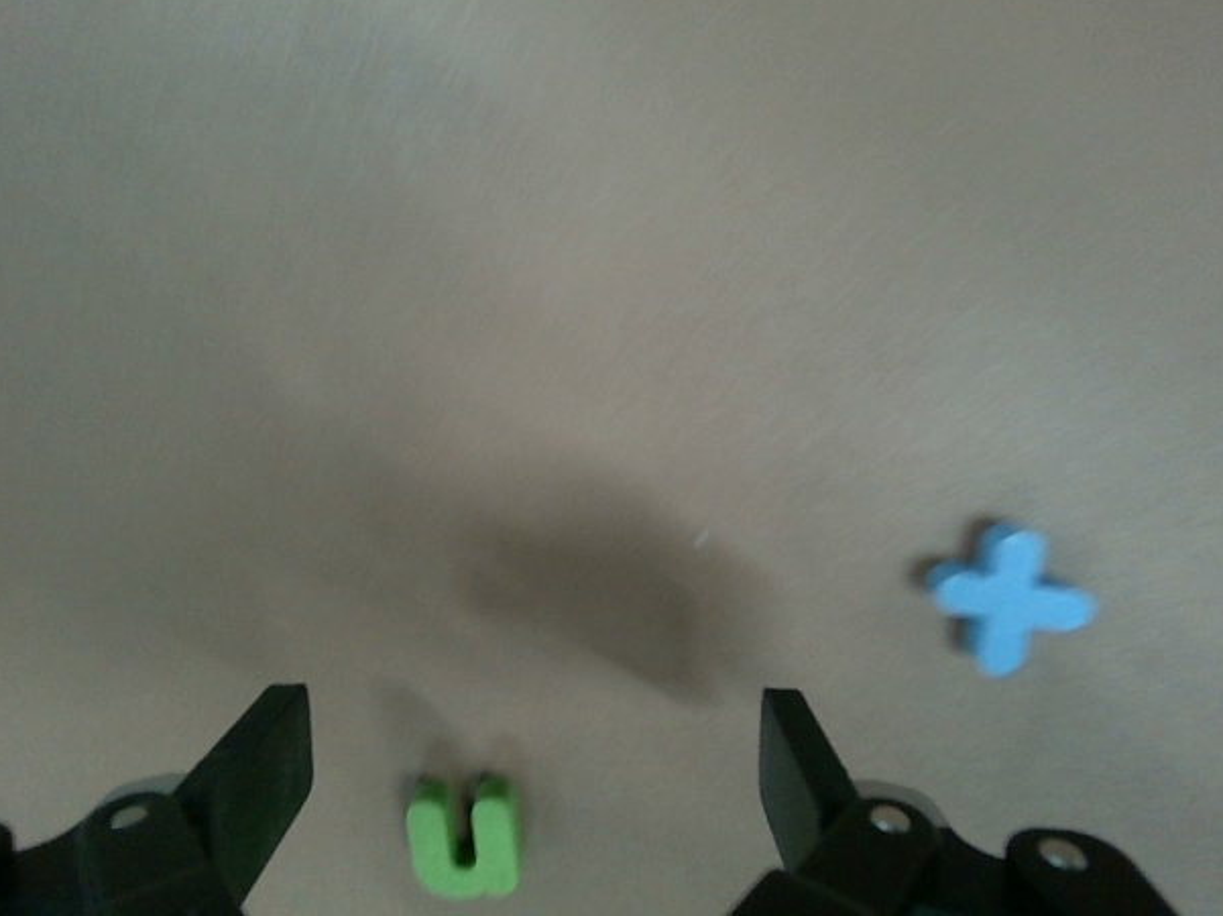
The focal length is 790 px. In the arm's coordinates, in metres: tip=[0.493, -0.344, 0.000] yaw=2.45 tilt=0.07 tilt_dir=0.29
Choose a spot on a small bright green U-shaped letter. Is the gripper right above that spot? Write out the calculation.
Small bright green U-shaped letter: at (458, 866)
Spot straight below the gripper: (538, 716)
Error right in the image ≈ -0.018 m
Error up in the image ≈ -0.033 m
Image right, in the arm's axes = (cos(yaw), sin(yaw)) = (cos(2.45), sin(2.45)) = (-0.770, 0.638)
Image up, in the arm's axes = (-sin(yaw), cos(yaw)) = (-0.638, -0.770)
Move = error right × image right + error up × image up = -0.018 × (-0.770, 0.638) + (-0.033) × (-0.638, -0.770) = (0.035, 0.014) m
New position = tip + move = (0.493, -0.344) + (0.035, 0.014) = (0.528, -0.330) m
Length of the move = √(0.035² + 0.014²) = 0.038 m
Lined up (within 0.02 m)? 0.038 ≥ 0.02, so no
